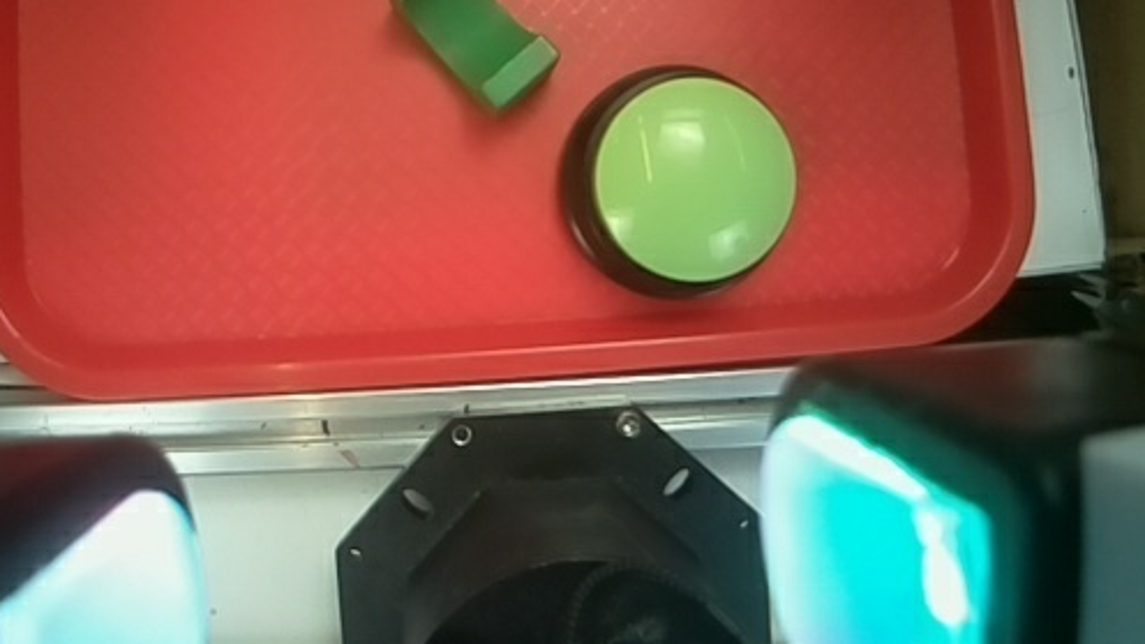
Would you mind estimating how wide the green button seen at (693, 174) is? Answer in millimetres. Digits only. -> 72
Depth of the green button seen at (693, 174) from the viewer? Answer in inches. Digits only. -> 10.7
